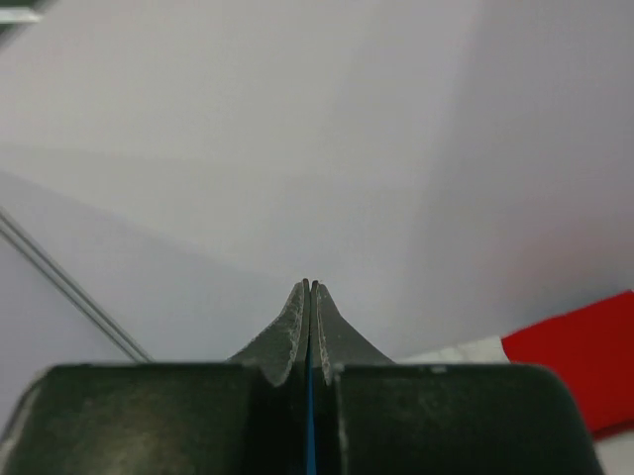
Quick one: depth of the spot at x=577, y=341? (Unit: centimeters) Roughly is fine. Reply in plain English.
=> From the lens, the spot at x=577, y=341 is about 64 centimeters away.
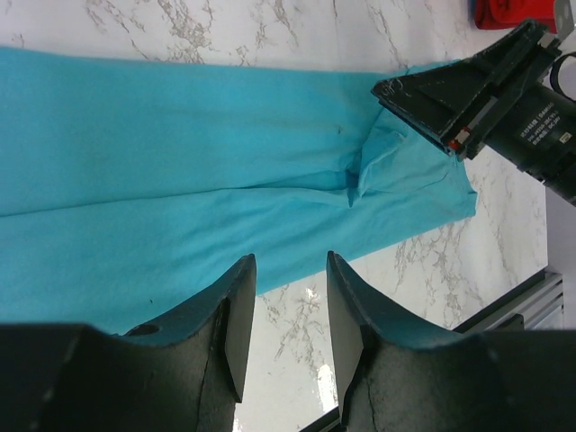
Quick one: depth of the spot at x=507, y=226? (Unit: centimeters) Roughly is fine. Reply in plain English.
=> From the lens, the spot at x=507, y=226 is about 61 centimeters away.
